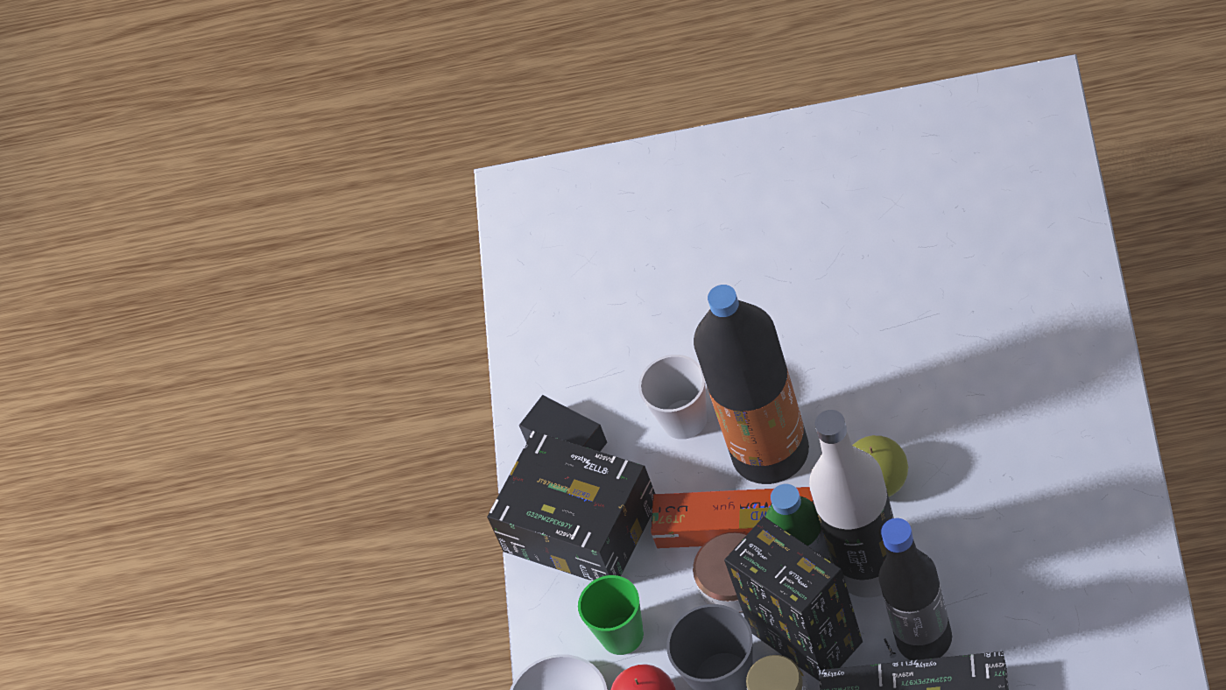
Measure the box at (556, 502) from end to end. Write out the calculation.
Physical span ≈ 16.0 cm
Opposite edges: (503, 485), (642, 531)
Span in the image = sqrt((642 - 503)^2 + (531 - 485)^2) = 146 px
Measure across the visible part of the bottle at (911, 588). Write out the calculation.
Physical span ≈ 5.8 cm
Opposite edges: (883, 596), (939, 582)
Span in the image = sqrt((939 - 883)^2 + (596 - 582)^2) = 58 px
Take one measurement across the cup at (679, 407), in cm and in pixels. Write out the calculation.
Physical span ≈ 9.5 cm
Opposite edges: (662, 356), (689, 437)
Span in the image = sqrt((689 - 662)^2 + (437 - 356)^2) = 85 px
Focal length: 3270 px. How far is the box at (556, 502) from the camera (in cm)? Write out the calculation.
Distance = focal length * physical span / span in the image = 3270 * 16.0 / 146 = 358.4 cm
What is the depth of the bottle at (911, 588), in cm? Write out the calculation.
Distance = focal length * physical span / span in the image = 3270 * 5.8 / 58 = 327.0 cm
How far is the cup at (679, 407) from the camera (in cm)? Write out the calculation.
Distance = focal length * physical span / span in the image = 3270 * 9.5 / 85 = 365.5 cm
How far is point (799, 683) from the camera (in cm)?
334.2
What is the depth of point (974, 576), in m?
3.494
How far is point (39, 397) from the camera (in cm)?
471.6
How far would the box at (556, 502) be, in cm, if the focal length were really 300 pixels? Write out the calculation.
Distance = focal length * physical span / span in the image = 300 * 16.0 / 146 = 32.9 cm
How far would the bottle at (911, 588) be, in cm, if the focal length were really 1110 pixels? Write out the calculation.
Distance = focal length * physical span / span in the image = 1110 * 5.8 / 58 = 111.0 cm
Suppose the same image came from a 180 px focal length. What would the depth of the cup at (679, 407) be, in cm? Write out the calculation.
Distance = focal length * physical span / span in the image = 180 * 9.5 / 85 = 20.1 cm
